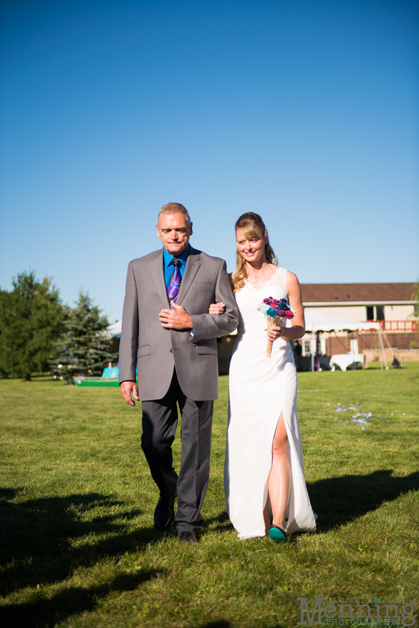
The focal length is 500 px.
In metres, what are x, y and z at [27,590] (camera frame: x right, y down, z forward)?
(-1.06, 1.61, 2.88)

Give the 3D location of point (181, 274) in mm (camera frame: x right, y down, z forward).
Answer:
(-221, -311, 3873)

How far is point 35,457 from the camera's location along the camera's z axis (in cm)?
684

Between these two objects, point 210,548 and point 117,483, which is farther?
point 117,483

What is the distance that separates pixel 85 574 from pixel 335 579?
4.98 ft

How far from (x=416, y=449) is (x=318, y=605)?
4.89m

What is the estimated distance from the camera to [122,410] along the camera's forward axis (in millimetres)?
12086

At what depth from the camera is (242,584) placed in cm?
290

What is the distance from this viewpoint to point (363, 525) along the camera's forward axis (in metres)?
3.93

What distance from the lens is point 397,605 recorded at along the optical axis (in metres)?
2.67

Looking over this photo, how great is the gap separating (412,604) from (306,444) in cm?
471

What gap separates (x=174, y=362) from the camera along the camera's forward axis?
12.1 ft

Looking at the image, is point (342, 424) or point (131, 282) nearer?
point (131, 282)

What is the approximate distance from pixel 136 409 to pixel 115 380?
376 inches

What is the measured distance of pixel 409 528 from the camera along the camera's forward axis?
3.87 metres

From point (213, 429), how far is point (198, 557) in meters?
5.80

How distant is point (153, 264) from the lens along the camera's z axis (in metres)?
3.87

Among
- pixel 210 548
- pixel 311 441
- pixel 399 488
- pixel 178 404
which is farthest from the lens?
pixel 311 441

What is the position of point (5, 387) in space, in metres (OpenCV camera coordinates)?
(-9.38, 3.37, 22.86)

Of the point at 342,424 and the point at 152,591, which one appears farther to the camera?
the point at 342,424

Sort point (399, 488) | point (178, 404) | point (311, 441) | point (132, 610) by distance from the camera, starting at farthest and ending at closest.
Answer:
point (311, 441)
point (399, 488)
point (178, 404)
point (132, 610)

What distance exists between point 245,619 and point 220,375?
23.1 m

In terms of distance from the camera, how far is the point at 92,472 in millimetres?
5910
